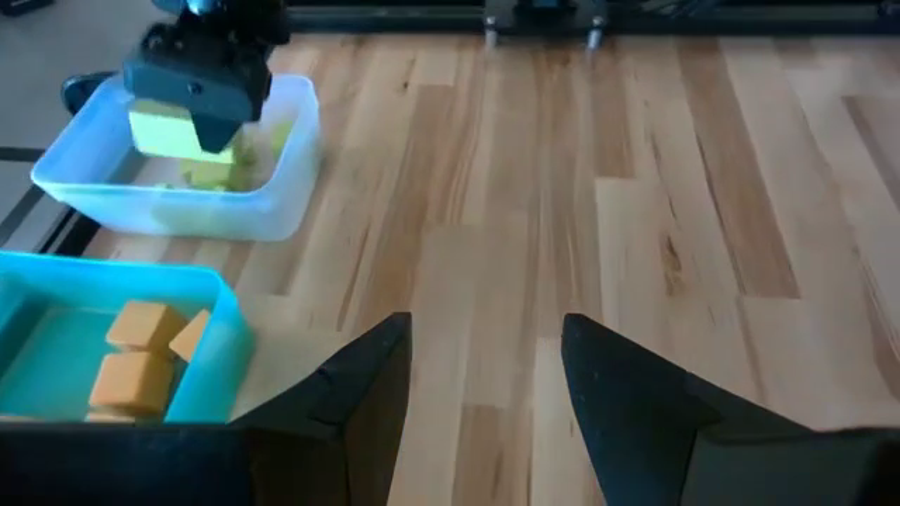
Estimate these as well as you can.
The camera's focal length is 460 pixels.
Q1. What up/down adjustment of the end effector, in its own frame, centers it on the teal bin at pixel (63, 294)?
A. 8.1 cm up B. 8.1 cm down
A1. B.

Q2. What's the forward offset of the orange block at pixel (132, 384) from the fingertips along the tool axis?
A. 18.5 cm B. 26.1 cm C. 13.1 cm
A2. C.

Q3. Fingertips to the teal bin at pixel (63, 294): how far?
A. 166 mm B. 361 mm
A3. B.

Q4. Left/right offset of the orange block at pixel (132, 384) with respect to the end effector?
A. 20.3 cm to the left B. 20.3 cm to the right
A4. A.

